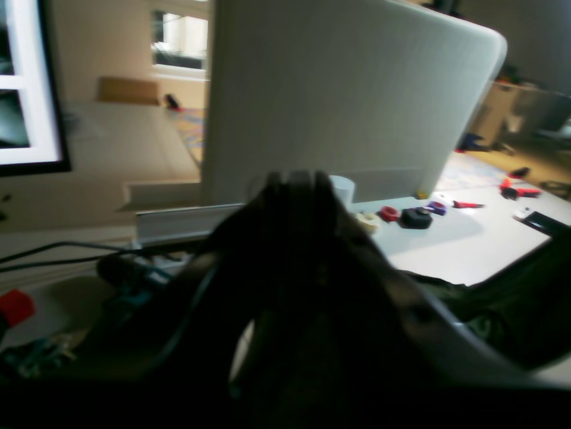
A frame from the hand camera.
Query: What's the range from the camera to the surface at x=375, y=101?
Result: ~70.1 cm.
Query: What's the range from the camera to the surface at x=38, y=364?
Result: ~32.4 cm.
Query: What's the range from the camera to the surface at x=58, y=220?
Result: ~59.5 cm.
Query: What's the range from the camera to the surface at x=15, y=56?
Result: ~33.5 cm.
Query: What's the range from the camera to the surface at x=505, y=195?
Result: ~108.4 cm.
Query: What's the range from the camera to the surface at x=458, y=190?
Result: ~105.9 cm.
